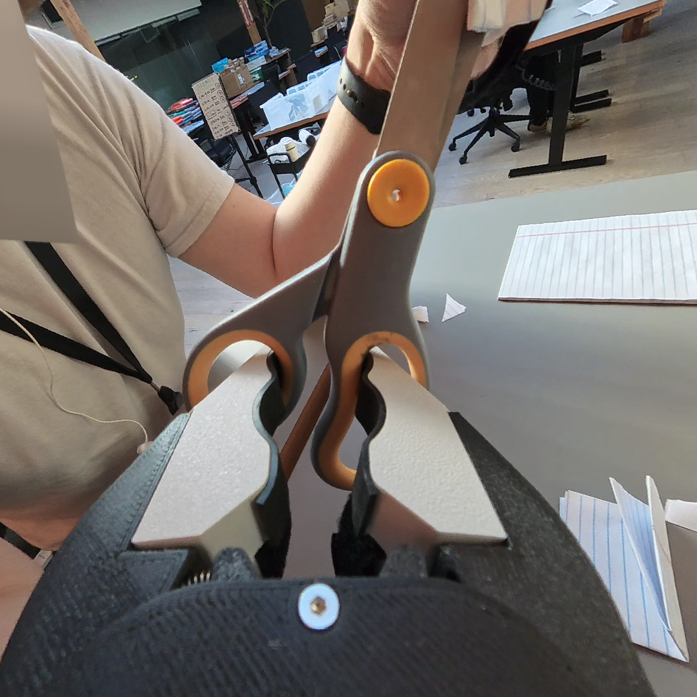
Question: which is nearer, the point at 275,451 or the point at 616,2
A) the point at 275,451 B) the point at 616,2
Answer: A) the point at 275,451

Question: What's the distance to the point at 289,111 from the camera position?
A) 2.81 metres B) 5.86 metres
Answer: A) 2.81 metres

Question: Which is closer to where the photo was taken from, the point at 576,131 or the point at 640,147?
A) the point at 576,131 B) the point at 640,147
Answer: B) the point at 640,147

